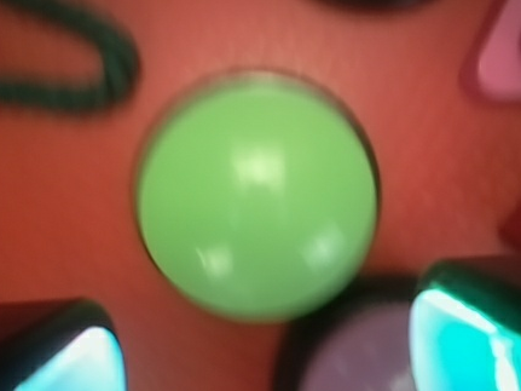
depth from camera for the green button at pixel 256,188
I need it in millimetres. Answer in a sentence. From where the picture was taken, the green button at pixel 256,188 is about 117 millimetres away.
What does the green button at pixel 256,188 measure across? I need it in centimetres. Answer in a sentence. From the image, the width of the green button at pixel 256,188 is estimated at 7.3 centimetres.
